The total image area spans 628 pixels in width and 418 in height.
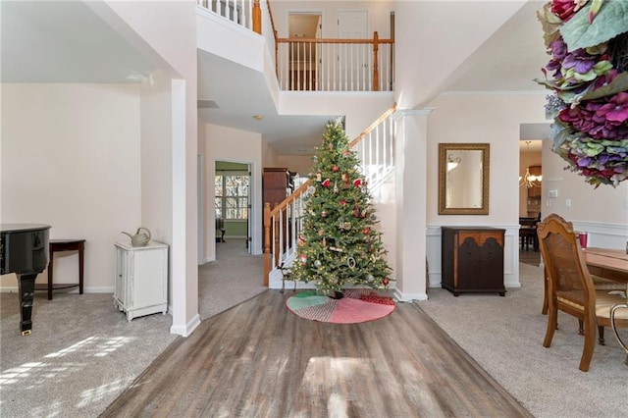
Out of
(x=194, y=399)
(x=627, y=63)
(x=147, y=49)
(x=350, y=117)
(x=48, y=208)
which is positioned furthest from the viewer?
(x=350, y=117)

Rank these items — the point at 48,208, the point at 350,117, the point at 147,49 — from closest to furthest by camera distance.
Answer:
the point at 147,49
the point at 48,208
the point at 350,117

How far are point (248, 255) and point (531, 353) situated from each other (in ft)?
17.5

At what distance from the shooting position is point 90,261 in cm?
392

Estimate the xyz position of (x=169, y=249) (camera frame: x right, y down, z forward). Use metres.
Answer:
(-1.53, 0.43, 3.20)

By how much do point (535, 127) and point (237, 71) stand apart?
4374mm

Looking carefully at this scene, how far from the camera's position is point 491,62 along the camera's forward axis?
10.8ft

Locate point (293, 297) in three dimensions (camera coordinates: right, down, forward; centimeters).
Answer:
(-25, 112, 380)

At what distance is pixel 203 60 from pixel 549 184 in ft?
20.1

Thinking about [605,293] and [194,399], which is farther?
[605,293]

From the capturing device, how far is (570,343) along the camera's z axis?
2.60 metres

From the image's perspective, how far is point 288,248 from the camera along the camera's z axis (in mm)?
4625

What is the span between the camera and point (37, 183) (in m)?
3.85

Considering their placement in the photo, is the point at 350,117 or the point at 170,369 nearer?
the point at 170,369

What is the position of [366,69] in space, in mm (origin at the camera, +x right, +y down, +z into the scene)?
(1029, -2740, 5926)

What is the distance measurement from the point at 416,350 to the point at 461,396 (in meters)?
0.59

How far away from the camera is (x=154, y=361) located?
2.30 meters

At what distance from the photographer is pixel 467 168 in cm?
436

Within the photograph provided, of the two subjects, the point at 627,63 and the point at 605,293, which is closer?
the point at 627,63

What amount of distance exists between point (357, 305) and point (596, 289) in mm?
2179

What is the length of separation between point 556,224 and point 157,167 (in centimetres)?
386

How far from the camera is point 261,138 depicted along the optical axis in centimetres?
682

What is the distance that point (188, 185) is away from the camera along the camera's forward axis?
2.84m
